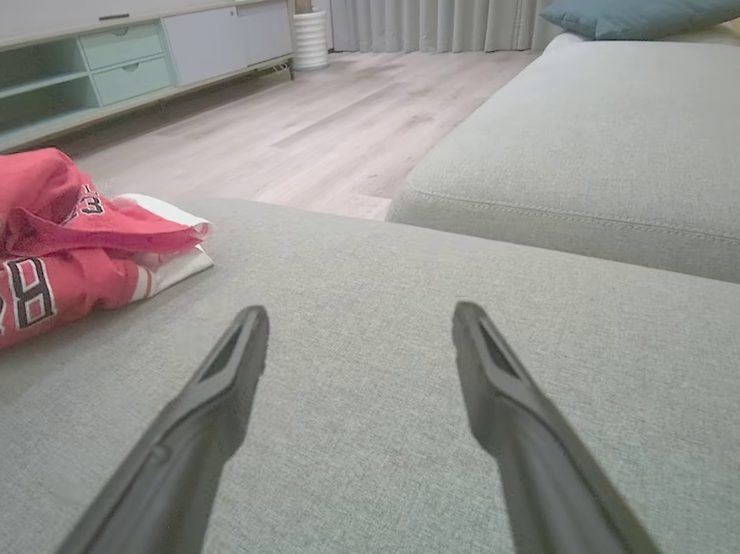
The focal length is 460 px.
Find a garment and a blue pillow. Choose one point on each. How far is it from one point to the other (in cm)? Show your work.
Garment: pixel (8, 255), depth ≈ 30.1 cm
Blue pillow: pixel (649, 4), depth ≈ 126.4 cm
Difference in the image plane ≈ 132.4 cm
Depth difference = 126.4 − 30.1 = 96.3 cm
Total distance = √(difference in the image plane² + depth difference²) = √(132.4² + 96.3²) = 163.7 cm
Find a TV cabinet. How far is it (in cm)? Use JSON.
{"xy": [111, 64], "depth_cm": 200.6}
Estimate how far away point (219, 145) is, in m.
1.968
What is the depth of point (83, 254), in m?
0.314
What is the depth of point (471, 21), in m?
3.352
